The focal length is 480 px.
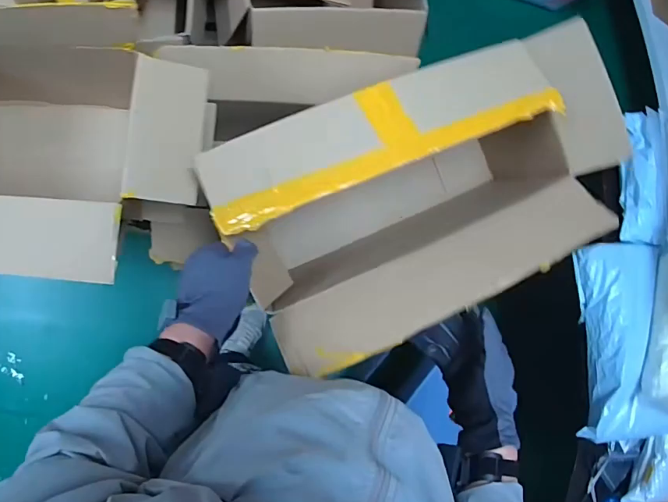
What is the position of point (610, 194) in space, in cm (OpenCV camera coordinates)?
(60.1, -11.6, 90.3)

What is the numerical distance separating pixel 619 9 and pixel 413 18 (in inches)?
58.55

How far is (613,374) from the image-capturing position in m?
0.807

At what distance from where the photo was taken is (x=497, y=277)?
0.604 meters

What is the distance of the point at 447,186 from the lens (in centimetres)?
93.4

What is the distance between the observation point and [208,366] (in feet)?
1.685

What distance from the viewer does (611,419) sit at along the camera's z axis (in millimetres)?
798

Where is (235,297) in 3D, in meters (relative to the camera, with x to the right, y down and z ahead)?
(-0.120, 0.057, 0.578)

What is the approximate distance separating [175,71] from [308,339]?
17.58 inches

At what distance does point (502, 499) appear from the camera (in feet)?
1.549

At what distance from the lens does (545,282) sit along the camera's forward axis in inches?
39.79

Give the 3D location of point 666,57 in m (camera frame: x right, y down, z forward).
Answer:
(1.416, -0.771, 1.512)

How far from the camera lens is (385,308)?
61.0cm

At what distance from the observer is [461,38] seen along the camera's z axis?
180.2cm
